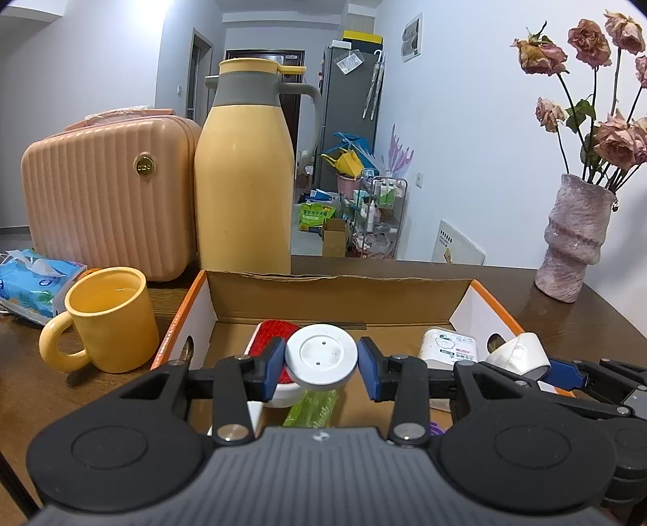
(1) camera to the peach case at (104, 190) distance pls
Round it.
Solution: The depth is 0.31 m.
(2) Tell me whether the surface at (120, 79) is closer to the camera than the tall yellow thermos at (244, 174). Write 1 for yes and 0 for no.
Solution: 0
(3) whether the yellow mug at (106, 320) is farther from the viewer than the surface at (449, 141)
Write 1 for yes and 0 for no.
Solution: 0
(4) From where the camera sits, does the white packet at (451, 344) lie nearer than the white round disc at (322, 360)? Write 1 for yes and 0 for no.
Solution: 0
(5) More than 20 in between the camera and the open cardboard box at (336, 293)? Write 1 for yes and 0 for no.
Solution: 0
